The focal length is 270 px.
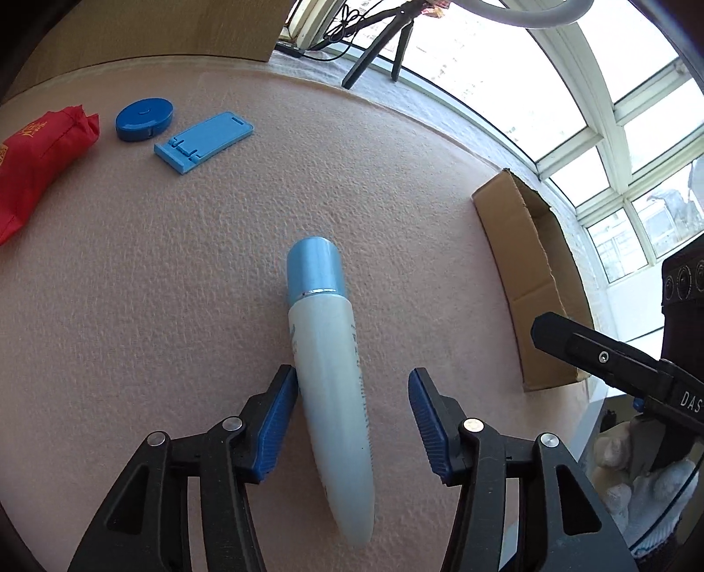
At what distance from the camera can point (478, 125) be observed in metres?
0.539

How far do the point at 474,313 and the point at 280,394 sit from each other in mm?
194

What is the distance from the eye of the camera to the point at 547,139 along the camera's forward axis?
61.8 cm

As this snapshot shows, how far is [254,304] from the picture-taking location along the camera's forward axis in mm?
138

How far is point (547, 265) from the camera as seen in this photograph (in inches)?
8.57

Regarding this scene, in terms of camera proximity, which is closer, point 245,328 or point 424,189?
point 245,328

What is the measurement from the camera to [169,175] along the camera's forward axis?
0.439ft

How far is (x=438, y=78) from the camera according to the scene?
435 millimetres

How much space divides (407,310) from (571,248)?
820 millimetres

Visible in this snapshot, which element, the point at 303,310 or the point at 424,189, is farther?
the point at 424,189

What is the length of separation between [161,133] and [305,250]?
0.163 metres

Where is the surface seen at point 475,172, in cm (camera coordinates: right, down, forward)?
(19.7, -20.5, 36.9)

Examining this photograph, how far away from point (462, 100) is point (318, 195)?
603 mm

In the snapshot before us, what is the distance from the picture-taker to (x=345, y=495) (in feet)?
0.291

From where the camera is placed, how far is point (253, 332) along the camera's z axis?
13.2cm

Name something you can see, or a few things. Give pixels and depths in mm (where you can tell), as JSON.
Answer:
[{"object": "blue cap", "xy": [315, 268], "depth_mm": 117}, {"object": "blue phone stand", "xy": [205, 141], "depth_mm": 150}, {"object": "round blue case", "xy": [144, 118]}]

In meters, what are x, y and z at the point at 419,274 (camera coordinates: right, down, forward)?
(0.052, -0.020, 0.208)

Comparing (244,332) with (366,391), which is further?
(366,391)
